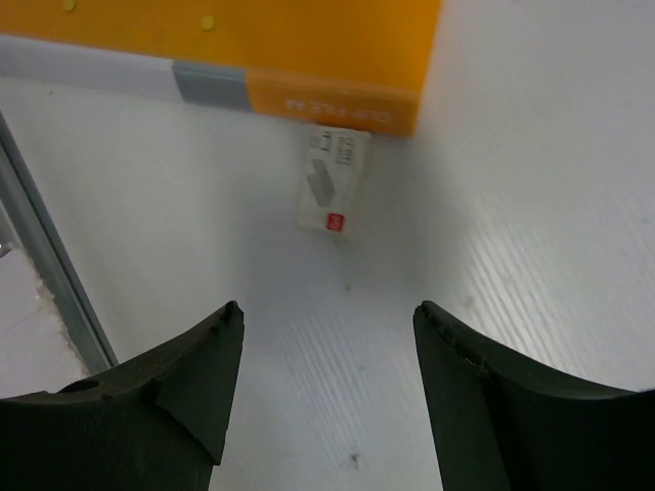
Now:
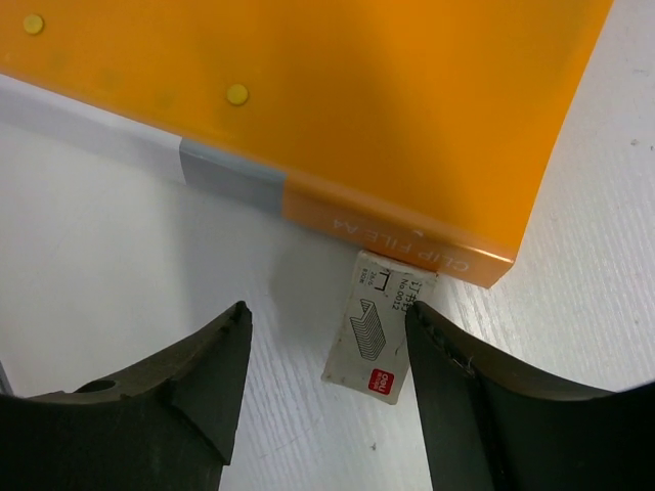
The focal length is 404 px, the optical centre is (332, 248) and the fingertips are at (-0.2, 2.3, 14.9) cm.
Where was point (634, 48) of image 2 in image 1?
out of view
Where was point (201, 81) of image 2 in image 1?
[182, 18]
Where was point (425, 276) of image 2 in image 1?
[358, 134]
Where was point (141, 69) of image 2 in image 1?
[140, 17]
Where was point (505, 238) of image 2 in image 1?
[411, 83]
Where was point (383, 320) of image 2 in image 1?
[330, 173]
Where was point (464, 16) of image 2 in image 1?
out of view
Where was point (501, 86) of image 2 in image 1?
out of view
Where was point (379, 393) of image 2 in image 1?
[334, 231]
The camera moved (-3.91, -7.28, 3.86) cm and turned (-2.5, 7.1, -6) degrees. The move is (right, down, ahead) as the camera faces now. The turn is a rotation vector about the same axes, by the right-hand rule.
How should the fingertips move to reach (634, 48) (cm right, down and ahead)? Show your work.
Same point in image 1: out of view, so can't triangulate
Depth by eye ~ 14.7 cm
Right of the camera ~ 11.1 cm
Down from the camera ~ -7.4 cm
From the fingertips = (right, down, depth) - fingertips = (11.1, -7.4, 14.7) - (-0.2, 2.3, 14.9) = (11.3, -9.7, -0.2) cm
Would closing now pinch that exact spot? no
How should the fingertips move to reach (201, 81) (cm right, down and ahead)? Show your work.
Same point in image 1: (182, 18)
Lens distortion: small
Without the rotation = (182, 18) rotated by (2.5, -7.1, 6) degrees = (145, -38)
Shift in y = -38 - 81 = -119 px
Pixels from centre = -38 - 248 = -286 px
Depth = (focal length * move down - pixels from centre * move ahead) / shift = (404 * (-7.28) - (-286) * 3.86) / (-119) = (-2941.12 - (-1103.96)) / (-119) = -1837.16 / (-119) = 15.4 cm
Right of the camera = (x - centre x) * depth / focal length = (201 - 332) * 15.4 / 404 = -5.0 cm
Down from the camera = (y - centre y) * depth / focal length = (81 - 248) * 15.4 / 404 = -6.4 cm
From the fingertips = (right, down, depth) - fingertips = (-5.0, -6.4, 15.4) - (-0.2, 2.3, 14.9) = (-4.8, -8.7, 0.5) cm
Would closing now pinch that exact spot? no
